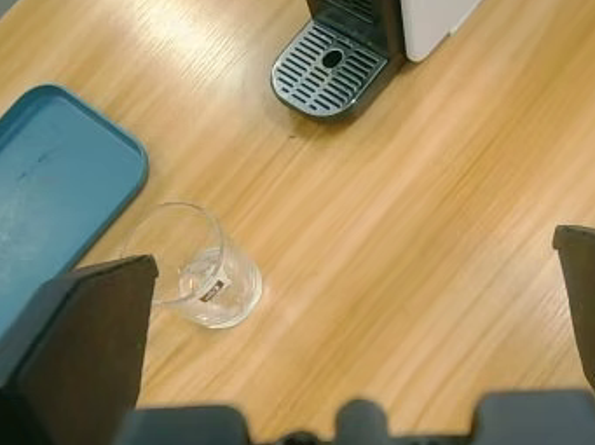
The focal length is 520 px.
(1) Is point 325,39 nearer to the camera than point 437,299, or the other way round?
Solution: point 437,299
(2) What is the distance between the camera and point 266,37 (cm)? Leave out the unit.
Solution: 51.1
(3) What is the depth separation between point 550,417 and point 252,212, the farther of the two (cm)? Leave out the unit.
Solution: 39.1
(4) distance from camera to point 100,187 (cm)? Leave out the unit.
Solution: 48.9
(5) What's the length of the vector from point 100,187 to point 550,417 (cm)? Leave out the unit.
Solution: 48.5
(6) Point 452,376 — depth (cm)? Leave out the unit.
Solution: 34.3
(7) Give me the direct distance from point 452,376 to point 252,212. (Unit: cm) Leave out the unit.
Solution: 20.9
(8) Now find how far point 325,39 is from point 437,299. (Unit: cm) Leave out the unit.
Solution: 23.8
